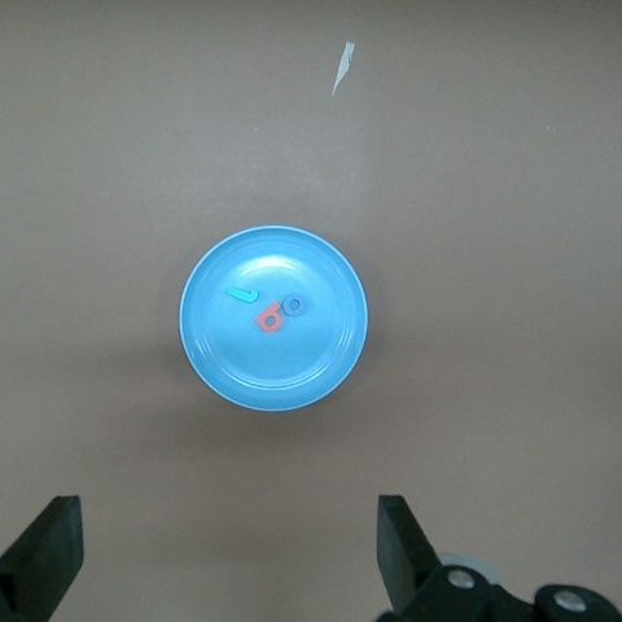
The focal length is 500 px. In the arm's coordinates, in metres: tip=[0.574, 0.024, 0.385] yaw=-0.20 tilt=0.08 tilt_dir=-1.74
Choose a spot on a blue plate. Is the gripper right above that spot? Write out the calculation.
Blue plate: pixel (275, 311)
Where the gripper would land: (252, 314)
Error right in the picture ≈ 0.025 m
Error up in the picture ≈ 0.003 m
Picture right, in the arm's axes = (cos(yaw), sin(yaw)) = (cos(-0.20), sin(-0.20)) = (0.980, -0.199)
Picture up, in the arm's axes = (-sin(yaw), cos(yaw)) = (0.199, 0.980)
Move = error right × picture right + error up × picture up = 0.025 × (0.980, -0.199) + 0.003 × (0.199, 0.980) = (0.025, -0.002) m
New position = tip + move = (0.574, 0.024) + (0.025, -0.002) = (0.599, 0.022) m
Distance to move = √(0.025² + (-0.002)²) = 0.025 m
Lined up (within 0.02 m)? 0.025 ≥ 0.02, so no
